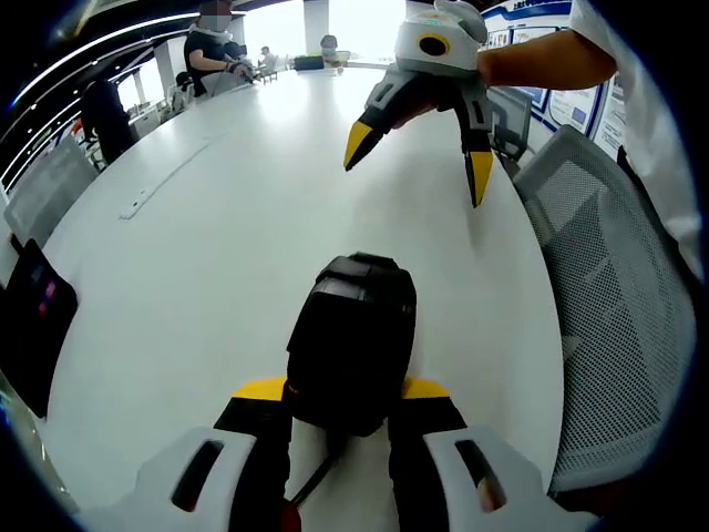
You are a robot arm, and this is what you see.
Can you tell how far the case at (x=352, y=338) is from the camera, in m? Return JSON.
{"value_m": 0.073}
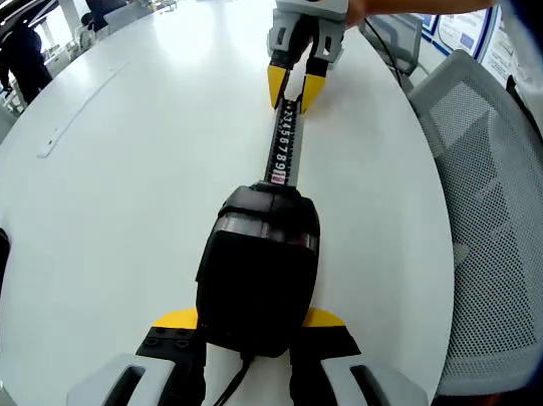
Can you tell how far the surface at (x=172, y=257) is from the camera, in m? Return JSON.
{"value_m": 0.154}
